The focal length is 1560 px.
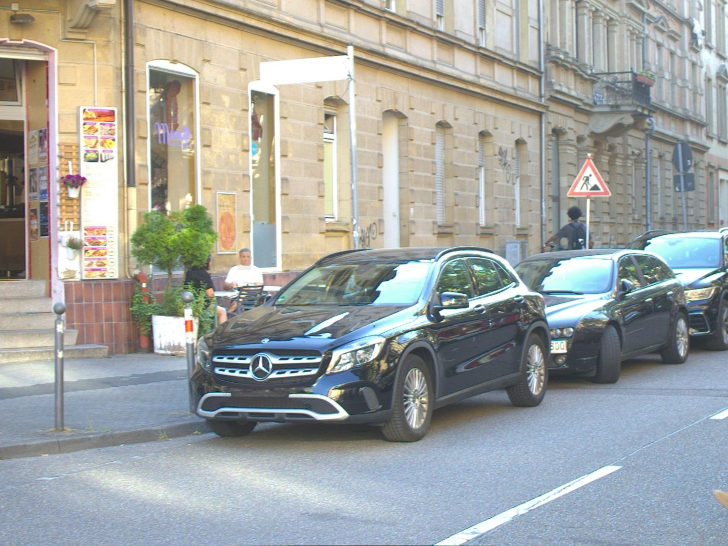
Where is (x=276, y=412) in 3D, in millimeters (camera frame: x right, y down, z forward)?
(-657, 1035, 11678)

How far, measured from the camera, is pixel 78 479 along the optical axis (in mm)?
10689

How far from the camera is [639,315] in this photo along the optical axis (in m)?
16.8

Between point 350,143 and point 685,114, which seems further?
point 685,114

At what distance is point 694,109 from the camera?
56074mm

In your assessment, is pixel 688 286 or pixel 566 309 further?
pixel 688 286

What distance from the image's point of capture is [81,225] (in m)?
19.0

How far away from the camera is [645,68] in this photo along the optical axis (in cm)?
4802

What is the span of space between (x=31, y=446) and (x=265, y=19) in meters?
11.9

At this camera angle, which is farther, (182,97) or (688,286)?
(182,97)

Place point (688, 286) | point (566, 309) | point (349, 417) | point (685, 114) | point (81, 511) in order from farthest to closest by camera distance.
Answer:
point (685, 114) → point (688, 286) → point (566, 309) → point (349, 417) → point (81, 511)

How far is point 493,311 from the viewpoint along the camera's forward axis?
13.0 metres

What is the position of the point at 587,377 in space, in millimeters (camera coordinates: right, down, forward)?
(2375, 1105, 16581)

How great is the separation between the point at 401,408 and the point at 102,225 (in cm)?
834

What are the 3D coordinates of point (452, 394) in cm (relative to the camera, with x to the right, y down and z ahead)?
(72, 98, 1267)

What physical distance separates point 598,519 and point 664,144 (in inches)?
1713

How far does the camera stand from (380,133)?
1079 inches

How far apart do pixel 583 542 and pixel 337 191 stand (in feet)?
59.4

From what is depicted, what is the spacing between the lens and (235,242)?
72.7 ft

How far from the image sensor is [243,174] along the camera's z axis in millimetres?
22422

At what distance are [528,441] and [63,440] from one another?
3.66 meters

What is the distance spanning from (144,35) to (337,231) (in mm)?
6878

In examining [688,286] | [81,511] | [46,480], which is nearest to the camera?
[81,511]
